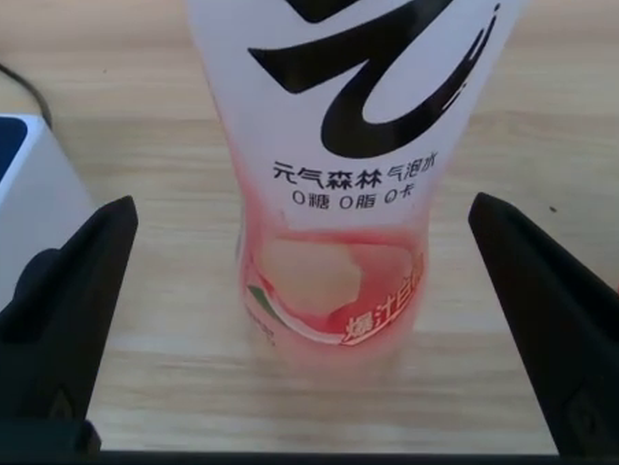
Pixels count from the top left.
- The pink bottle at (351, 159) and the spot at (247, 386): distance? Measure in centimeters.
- Estimated: 11.2 centimeters.
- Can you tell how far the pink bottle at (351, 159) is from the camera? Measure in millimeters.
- 86 millimeters.
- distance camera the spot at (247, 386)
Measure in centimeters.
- Roughly 16.7 centimeters from the viewpoint.
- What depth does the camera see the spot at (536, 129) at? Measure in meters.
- Roughly 0.263 meters.
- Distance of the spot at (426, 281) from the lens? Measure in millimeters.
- Approximately 195 millimeters.
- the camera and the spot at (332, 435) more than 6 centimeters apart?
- yes
